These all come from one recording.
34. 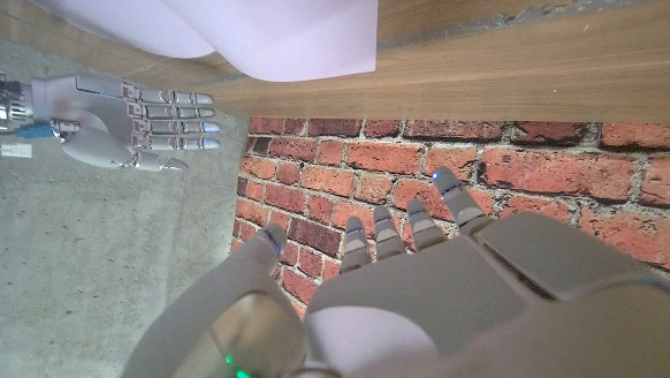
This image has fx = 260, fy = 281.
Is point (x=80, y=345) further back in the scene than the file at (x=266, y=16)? Yep.
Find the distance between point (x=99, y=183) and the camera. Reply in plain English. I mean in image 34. Approximately 66.7 centimeters.
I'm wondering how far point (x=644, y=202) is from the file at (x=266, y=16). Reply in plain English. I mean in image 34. I get 48.8 centimeters.
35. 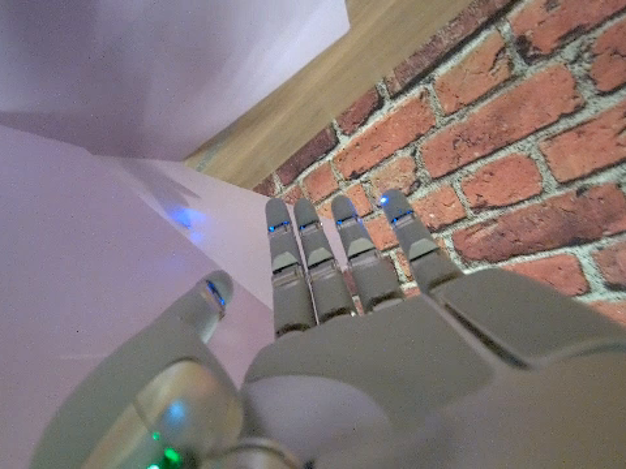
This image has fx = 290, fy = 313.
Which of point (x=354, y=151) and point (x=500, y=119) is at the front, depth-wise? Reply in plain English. That would be point (x=500, y=119).
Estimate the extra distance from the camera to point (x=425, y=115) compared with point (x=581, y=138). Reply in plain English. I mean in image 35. Roughly 8.8 centimeters.
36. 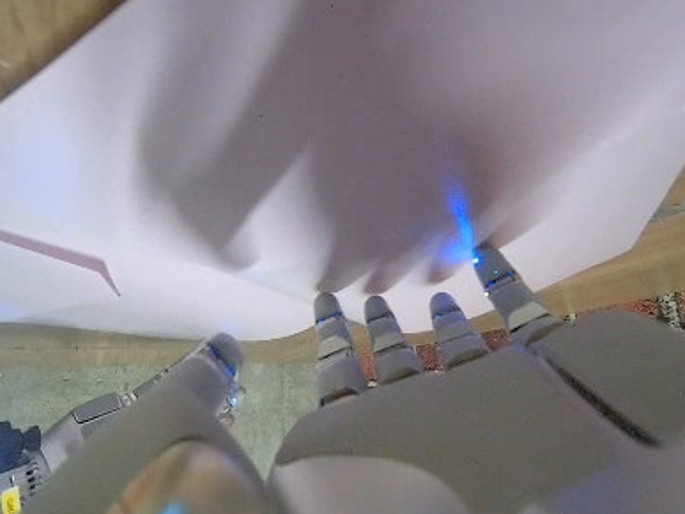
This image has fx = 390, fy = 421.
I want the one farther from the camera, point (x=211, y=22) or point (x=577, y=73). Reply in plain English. Point (x=577, y=73) sits farther back.
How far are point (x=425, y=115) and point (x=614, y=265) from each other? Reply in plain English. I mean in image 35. Close to 28.4 centimeters.
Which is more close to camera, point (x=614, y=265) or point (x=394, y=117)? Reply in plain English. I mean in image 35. Point (x=614, y=265) is nearer the lens.
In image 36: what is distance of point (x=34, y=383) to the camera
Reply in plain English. Estimated at 63.6 centimeters.
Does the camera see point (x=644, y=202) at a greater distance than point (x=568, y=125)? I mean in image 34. Nope.
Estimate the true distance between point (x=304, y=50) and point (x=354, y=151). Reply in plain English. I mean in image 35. My estimate is 27.9 centimeters.
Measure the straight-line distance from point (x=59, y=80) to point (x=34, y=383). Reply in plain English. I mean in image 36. It's about 74.1 centimeters.
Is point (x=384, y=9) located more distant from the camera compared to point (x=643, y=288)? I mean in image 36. Nope.
